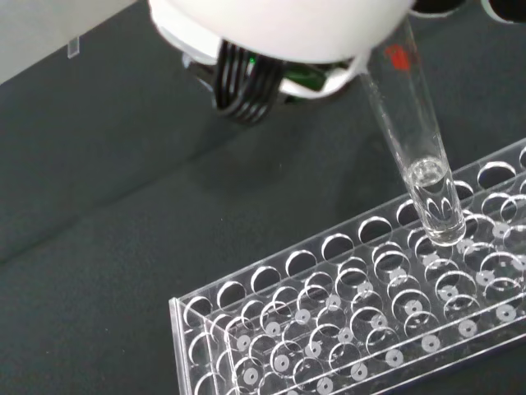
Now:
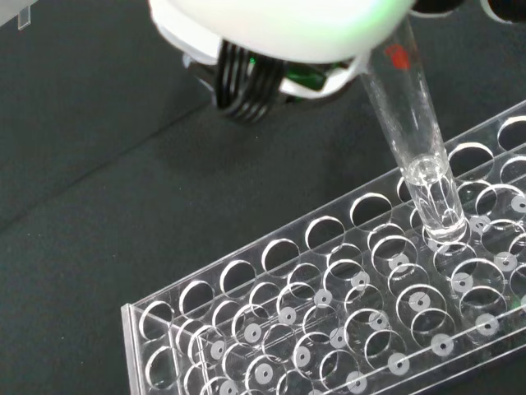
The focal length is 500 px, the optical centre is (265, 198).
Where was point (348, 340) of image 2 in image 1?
[353, 335]
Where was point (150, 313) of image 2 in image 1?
[191, 307]
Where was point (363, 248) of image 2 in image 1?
[368, 261]
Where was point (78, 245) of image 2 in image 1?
[122, 251]
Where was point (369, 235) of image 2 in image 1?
[373, 251]
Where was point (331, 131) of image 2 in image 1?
[345, 163]
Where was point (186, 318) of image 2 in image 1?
[220, 313]
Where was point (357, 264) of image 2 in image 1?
[363, 273]
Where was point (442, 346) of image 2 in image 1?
[431, 344]
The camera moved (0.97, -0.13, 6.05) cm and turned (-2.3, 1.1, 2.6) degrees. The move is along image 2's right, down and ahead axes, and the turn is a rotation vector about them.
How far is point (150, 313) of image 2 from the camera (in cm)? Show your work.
Same point in image 1: (191, 307)
Lens distortion: small
Without the rotation = (191, 307) rotated by (2.3, -1.1, -2.6) degrees = (186, 290)
Shift in x = 186 − 150 = 36 px
Pixels from centre = 186 − 265 = -79 px
Depth = (focal length × move right − pixels from centre × move ahead) / shift = (500 × 0.97 − (-79) × 6.05) / 36 = (485 − (-477.95)) / 36 = 962.95 / 36 = 26.7 cm
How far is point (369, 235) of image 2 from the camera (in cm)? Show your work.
Same point in image 1: (373, 251)
Lens distortion: small
Without the rotation = (373, 251) rotated by (2.3, -1.1, -2.6) degrees = (364, 226)
Shift in y = 226 − 235 = -9 px, too small to triangulate
Estimated depth ≈ 26.3 cm
